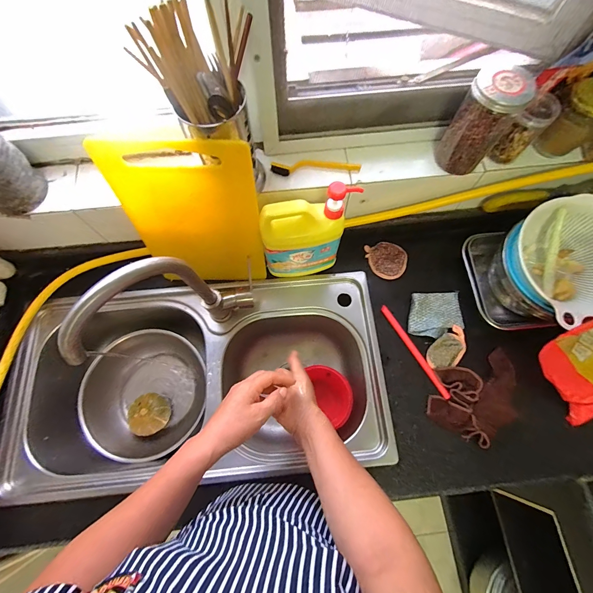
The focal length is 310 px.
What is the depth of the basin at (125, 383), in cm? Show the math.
Opposite edges: (142, 330), (142, 462)
Real size ≈ 31.7 cm
Apparent size = 462 − 330 = 132 px
Distance = focal length × real size ÷ apparent size = 310 × 31.7 ÷ 132 = 74.4 cm
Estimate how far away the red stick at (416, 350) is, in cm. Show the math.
Opposite edges: (382, 306), (448, 399)
Real size ≈ 23.7 cm
Apparent size = √((448 − 382)² + (399 − 306)²) = 114 px
Distance = focal length × real size ÷ apparent size = 310 × 23.7 ÷ 114 = 64.4 cm
